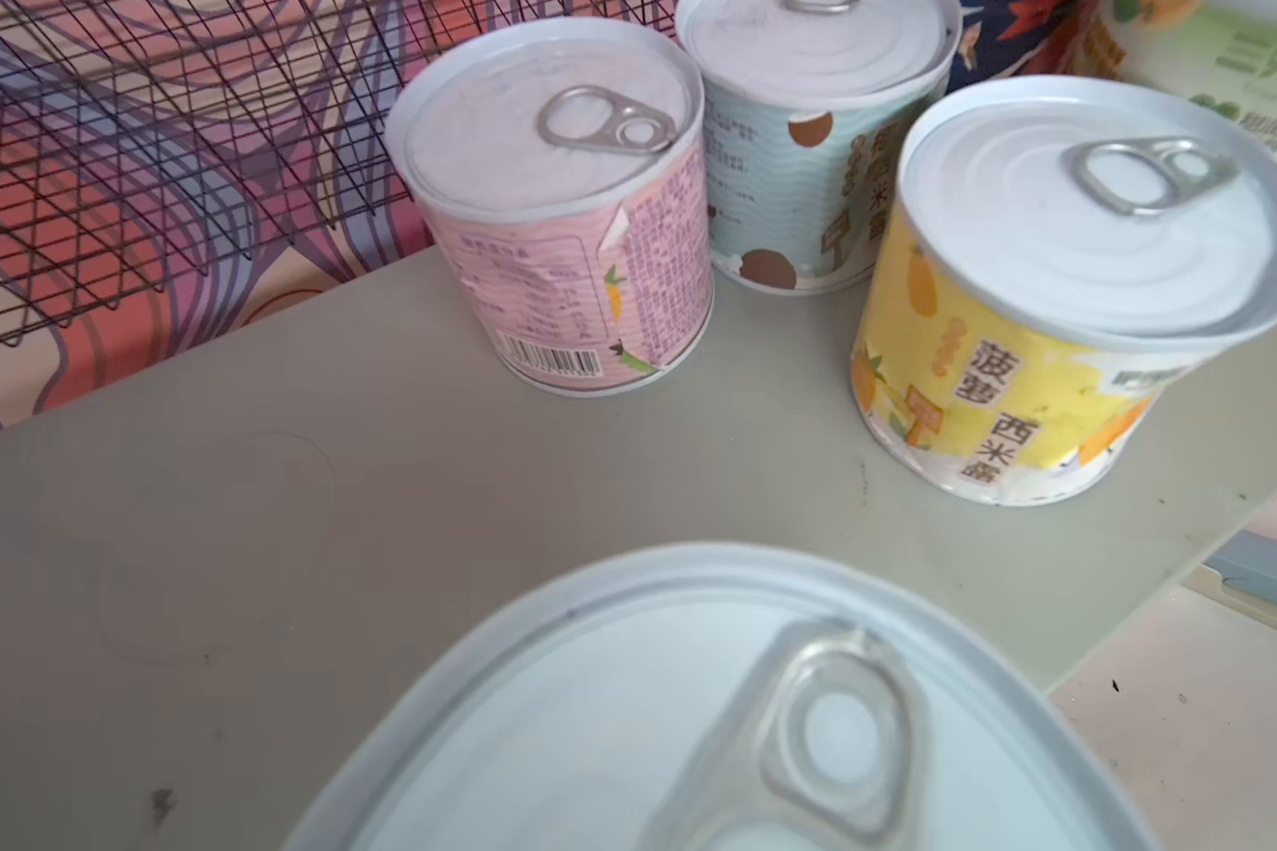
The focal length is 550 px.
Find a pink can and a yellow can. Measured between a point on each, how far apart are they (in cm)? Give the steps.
Pink can: at (548, 187), depth ≈ 12.0 cm
Yellow can: at (1071, 271), depth ≈ 10.1 cm
Gap across the image ≈ 10.4 cm
Depth gap = 12.0 - 10.1 = 1.9 cm
Total distance = √(gap across the image² + depth gap²) = √(10.4² + 1.9²) = 10.6 cm
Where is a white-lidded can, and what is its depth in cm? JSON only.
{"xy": [711, 753], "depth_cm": 7.9}
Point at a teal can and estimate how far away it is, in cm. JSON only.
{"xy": [814, 101], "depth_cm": 12.9}
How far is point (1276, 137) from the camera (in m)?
0.12
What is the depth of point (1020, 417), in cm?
11.3
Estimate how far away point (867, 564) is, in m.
0.14
